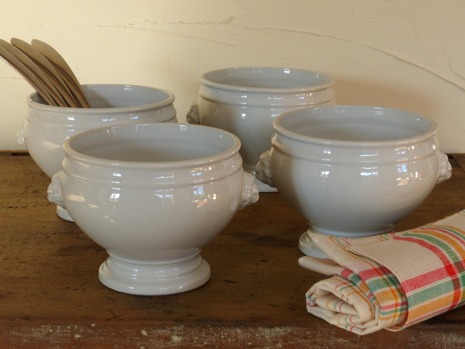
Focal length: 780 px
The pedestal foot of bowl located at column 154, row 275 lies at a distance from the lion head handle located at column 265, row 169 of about 0.135 m.
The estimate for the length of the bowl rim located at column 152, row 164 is 0.123 m.
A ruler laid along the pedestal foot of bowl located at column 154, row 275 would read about 0.085 m.
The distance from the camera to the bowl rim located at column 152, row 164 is 0.539 m.
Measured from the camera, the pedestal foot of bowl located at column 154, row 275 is 0.592 m away.
